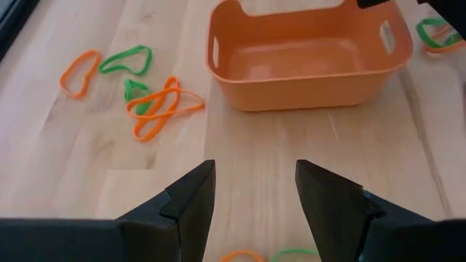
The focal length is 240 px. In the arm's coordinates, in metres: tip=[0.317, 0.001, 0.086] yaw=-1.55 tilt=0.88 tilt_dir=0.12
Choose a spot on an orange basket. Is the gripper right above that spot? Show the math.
Orange basket: at (309, 58)
Where the gripper would land: (261, 213)
Offset right in the image ≈ 0.058 m
Offset up in the image ≈ 0.154 m
Image right, in the arm's axes = (cos(yaw), sin(yaw)) = (cos(-1.55), sin(-1.55)) = (0.021, -1.000)
Image up, in the arm's axes = (-sin(yaw), cos(yaw)) = (1.000, 0.021)
Move = offset right * image right + offset up * image up = 0.058 * (0.021, -1.000) + 0.154 * (1.000, 0.021) = (0.155, -0.055) m
New position = tip + move = (0.317, 0.001) + (0.155, -0.055) = (0.472, -0.054) m
Length of the move = sqrt(0.155^2 + (-0.055)^2) = 0.164 m
Lined up (within 0.02 m)? 0.164 >= 0.02, so no
